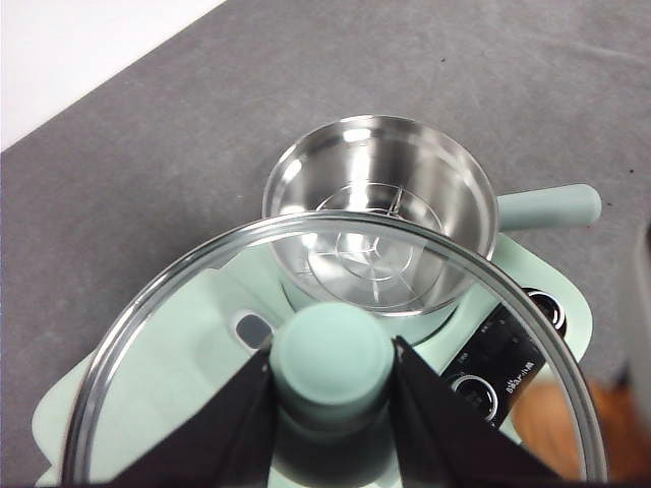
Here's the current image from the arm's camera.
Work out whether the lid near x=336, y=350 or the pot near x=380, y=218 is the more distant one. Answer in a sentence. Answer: Between the lid near x=336, y=350 and the pot near x=380, y=218, the one lying at greater depth is the pot.
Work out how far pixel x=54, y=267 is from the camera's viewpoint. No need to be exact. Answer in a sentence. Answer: From the lens, pixel x=54, y=267 is about 45 cm away.
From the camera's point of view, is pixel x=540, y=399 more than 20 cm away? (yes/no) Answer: No
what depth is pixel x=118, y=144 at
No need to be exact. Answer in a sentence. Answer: Pixel x=118, y=144 lies at roughly 51 cm from the camera.
